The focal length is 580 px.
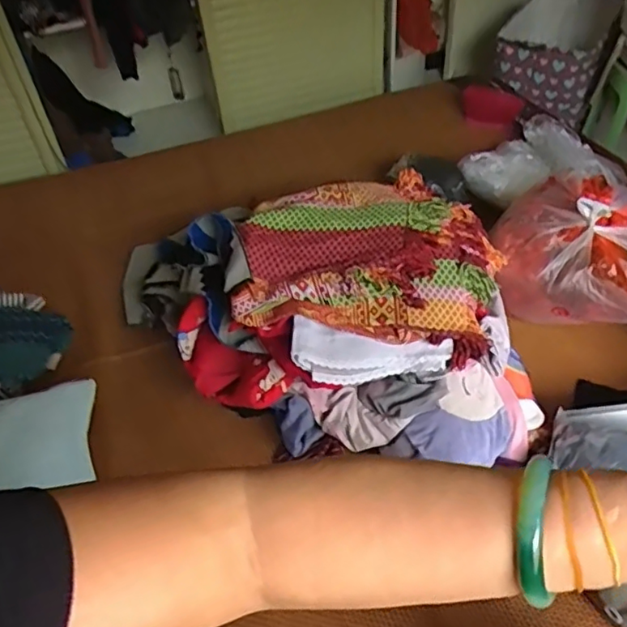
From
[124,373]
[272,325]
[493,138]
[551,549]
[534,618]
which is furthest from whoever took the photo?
[493,138]

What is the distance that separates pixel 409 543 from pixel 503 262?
0.857m

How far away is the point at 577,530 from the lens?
26.3 centimetres

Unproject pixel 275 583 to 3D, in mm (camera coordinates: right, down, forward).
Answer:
(-19, 133, 284)

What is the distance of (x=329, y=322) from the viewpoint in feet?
3.168

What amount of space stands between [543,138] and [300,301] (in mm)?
1137

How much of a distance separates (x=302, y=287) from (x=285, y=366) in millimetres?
152

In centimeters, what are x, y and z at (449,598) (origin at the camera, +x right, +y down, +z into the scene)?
(6.8, 14.2, 28.8)

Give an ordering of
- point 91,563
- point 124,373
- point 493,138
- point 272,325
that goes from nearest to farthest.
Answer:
1. point 91,563
2. point 272,325
3. point 124,373
4. point 493,138

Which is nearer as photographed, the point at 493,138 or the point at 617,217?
the point at 617,217

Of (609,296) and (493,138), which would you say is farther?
(493,138)

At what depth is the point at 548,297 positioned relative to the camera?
1140 millimetres

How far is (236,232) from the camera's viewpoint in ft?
3.447

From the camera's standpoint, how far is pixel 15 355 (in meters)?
1.237

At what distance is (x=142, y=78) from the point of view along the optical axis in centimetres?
260.6

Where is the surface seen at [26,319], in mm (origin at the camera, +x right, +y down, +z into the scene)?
(-637, 13, 1282)

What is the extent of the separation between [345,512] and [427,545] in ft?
0.136

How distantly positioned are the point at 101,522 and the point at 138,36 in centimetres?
272.3

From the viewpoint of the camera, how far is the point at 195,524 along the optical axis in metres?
0.271

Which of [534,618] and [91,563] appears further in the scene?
[534,618]

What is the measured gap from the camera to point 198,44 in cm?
248.7

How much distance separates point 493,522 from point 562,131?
5.420 ft

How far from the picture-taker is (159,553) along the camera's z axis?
9.96 inches
